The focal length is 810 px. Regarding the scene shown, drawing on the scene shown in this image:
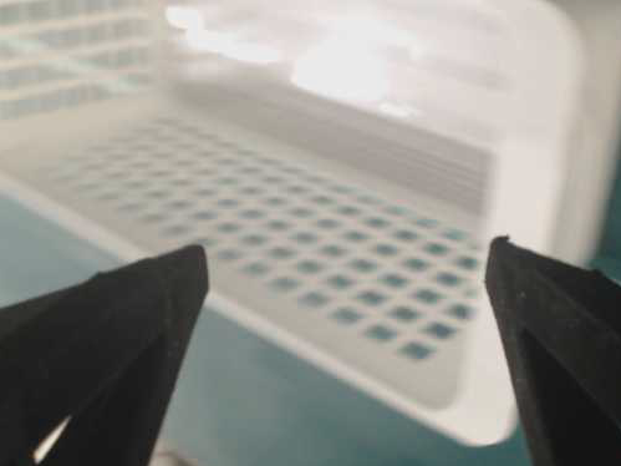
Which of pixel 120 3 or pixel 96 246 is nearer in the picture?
pixel 120 3

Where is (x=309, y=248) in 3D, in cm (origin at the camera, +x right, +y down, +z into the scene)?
(-0.1, 0.7, 34.5)

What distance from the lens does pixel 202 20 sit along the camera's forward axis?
42.5 cm

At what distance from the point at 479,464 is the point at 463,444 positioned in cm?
1.3

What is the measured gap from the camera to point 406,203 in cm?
37.9

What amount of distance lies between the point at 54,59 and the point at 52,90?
1.5 centimetres

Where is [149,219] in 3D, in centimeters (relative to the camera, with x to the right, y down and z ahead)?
(-6.9, -0.6, 34.8)

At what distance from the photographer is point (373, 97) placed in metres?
0.373

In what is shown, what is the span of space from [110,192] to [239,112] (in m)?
0.092

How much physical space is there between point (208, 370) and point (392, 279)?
23.5 centimetres

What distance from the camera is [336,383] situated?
457 mm

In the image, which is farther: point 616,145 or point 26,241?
point 26,241

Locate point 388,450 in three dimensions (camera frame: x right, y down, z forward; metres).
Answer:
(0.044, 0.121, 0.448)

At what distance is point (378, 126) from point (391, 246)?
61 millimetres

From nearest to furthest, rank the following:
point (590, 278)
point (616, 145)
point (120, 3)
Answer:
point (590, 278), point (616, 145), point (120, 3)

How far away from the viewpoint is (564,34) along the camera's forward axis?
18.9cm

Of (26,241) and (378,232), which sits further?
(26,241)

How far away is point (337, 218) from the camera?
36.7 centimetres

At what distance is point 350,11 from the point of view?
1.190 feet

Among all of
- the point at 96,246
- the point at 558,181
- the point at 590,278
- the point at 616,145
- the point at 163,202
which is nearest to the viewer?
the point at 590,278

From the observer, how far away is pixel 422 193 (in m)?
0.375

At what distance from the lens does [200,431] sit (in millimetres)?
561

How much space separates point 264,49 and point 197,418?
273mm
